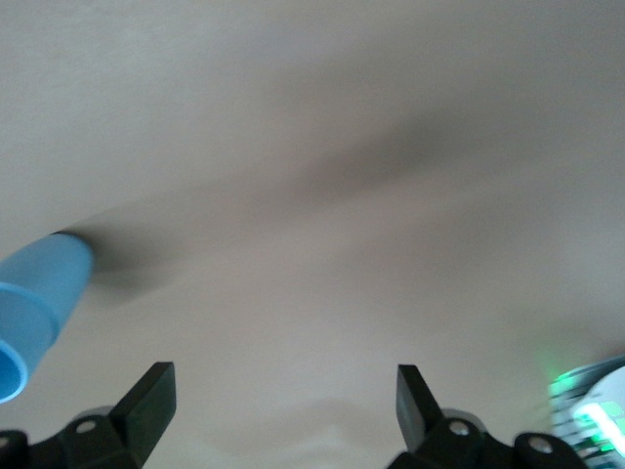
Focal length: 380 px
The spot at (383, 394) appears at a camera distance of 54.7 centimetres.
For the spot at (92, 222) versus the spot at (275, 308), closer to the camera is the spot at (92, 222).
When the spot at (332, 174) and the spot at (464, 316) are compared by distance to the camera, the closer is the spot at (332, 174).
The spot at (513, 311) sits 49.3 centimetres from the camera.
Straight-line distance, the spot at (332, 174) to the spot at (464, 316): 26.5 centimetres.
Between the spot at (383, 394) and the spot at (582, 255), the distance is 32.0 centimetres.
